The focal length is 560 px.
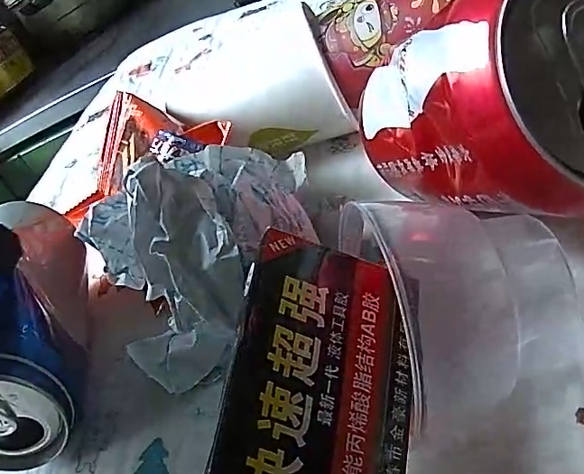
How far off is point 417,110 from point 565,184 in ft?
0.133

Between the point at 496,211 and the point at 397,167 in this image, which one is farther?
the point at 397,167

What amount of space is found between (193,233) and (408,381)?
0.224 feet

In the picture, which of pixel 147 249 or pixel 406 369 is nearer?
pixel 406 369

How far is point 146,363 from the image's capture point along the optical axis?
18.9 cm

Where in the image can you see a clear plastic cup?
(466, 302)

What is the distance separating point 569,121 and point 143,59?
54.8 cm

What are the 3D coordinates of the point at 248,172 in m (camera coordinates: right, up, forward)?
(-0.013, 0.019, 0.167)

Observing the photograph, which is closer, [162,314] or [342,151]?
[162,314]

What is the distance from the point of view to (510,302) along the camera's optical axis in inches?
4.68

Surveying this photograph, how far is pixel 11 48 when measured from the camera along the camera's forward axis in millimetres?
868

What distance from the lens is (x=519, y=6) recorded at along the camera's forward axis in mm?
99

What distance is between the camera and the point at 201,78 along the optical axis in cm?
27.1

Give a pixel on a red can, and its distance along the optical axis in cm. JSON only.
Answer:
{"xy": [529, 94], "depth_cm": 10.1}

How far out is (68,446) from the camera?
19.5 cm

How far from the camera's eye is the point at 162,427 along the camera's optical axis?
183mm

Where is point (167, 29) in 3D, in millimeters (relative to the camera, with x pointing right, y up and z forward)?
(-172, 301, 739)

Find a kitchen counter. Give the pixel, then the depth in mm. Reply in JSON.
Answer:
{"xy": [78, 85], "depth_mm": 717}

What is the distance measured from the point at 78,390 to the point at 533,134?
0.178m

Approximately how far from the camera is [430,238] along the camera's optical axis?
12.6cm
